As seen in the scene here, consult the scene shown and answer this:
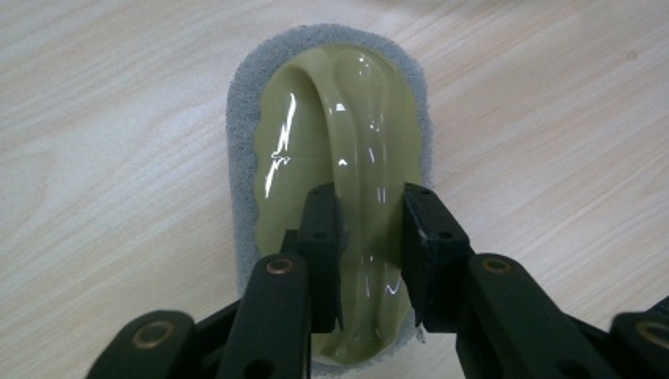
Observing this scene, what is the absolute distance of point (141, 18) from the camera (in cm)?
15.4

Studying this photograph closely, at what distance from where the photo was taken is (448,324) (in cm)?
8.1

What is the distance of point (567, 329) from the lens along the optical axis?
5.5 centimetres

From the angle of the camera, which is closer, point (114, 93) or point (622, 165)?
point (114, 93)

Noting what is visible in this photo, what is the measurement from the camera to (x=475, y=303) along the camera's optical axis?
67 mm

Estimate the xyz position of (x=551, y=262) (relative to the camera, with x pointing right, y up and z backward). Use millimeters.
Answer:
(131, -44, -206)

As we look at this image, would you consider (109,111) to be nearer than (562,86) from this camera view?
Yes

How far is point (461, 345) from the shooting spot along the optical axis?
0.251 ft

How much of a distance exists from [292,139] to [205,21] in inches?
3.67

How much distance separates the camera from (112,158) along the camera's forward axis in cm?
15.9

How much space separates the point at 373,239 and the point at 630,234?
0.209 metres

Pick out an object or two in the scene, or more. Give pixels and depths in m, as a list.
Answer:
- raised handle [358, 158]: 0.096 m

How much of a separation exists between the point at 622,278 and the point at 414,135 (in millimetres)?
201

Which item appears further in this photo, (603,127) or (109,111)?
(603,127)

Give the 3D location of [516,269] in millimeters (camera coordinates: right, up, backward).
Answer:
(38, -17, -71)

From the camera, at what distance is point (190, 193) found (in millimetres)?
167

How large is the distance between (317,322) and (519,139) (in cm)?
16.8

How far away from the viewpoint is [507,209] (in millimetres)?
197
